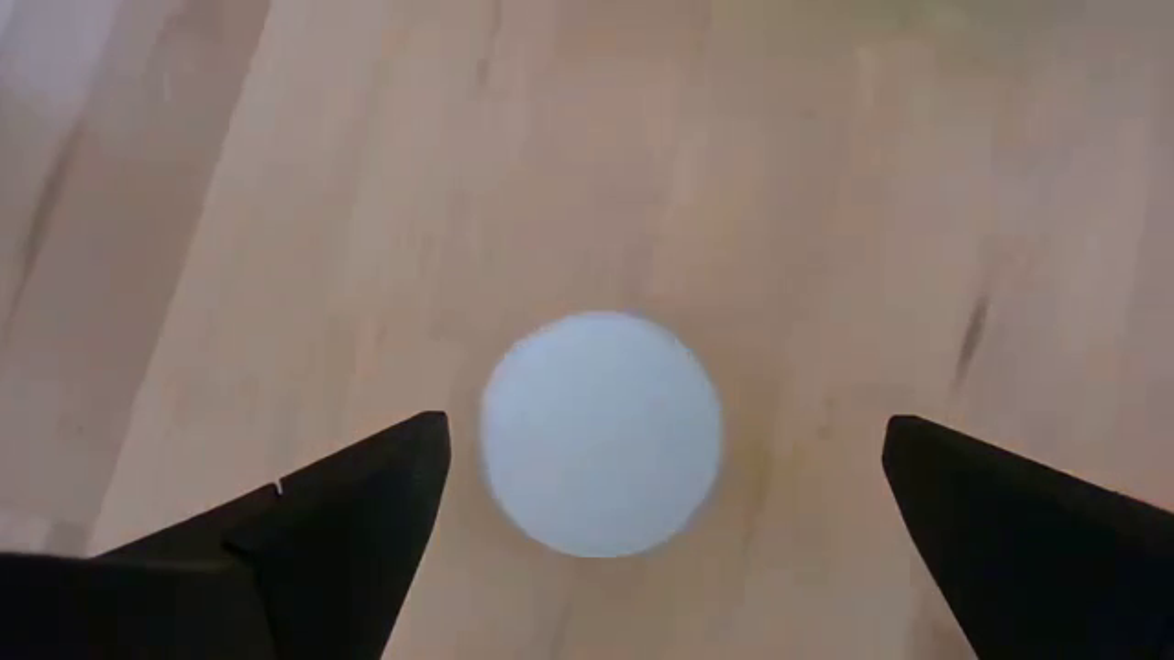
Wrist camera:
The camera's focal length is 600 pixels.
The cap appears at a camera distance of 4 in.
